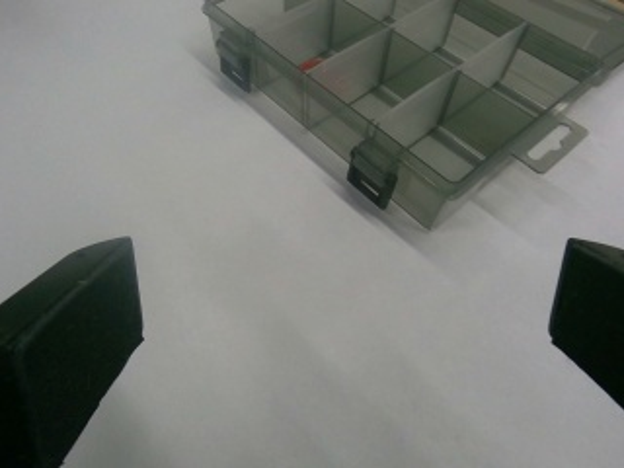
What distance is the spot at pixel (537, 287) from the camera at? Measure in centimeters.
20.3 centimeters or so.
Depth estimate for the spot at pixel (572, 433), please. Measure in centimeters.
16.9 centimeters or so.
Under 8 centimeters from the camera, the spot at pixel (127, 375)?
No
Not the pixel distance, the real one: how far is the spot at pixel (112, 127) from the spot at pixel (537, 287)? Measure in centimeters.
Best guess: 24.9 centimeters.
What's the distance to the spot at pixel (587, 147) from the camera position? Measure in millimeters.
Somewhere near 251 millimeters.
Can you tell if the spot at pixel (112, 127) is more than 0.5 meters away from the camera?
No
